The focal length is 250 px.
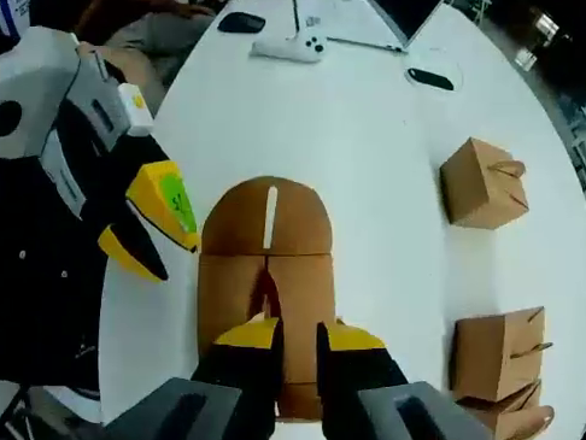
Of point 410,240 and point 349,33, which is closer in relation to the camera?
point 410,240

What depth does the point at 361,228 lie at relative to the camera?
0.285m

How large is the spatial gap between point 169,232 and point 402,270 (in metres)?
0.247

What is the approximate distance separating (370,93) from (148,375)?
0.505 metres

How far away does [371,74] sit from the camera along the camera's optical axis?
1.323ft

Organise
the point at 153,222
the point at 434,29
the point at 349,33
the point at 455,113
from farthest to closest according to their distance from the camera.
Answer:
the point at 434,29
the point at 349,33
the point at 455,113
the point at 153,222

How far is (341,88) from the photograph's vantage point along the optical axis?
37.4 cm

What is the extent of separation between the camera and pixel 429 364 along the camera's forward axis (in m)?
0.230

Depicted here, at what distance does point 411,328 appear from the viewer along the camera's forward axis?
0.806ft

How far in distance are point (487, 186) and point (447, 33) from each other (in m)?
0.810

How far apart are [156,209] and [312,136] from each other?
0.256 meters

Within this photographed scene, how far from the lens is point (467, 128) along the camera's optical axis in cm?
38.6

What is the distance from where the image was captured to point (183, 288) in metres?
0.238

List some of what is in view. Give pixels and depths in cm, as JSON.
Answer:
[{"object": "black mouse", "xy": [241, 22], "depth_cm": 40.5}, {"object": "white game controller", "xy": [289, 47], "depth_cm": 36.6}, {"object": "brown paper box", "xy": [267, 298], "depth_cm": 16.9}, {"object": "white oval tabletop", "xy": [390, 152], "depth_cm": 33.2}]

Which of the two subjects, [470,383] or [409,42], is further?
[409,42]

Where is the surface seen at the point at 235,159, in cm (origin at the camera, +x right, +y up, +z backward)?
(-7.0, 7.3, -30.1)

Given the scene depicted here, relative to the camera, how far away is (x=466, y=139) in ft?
1.221

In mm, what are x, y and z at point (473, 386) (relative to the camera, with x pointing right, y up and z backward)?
(196, -190, -183)
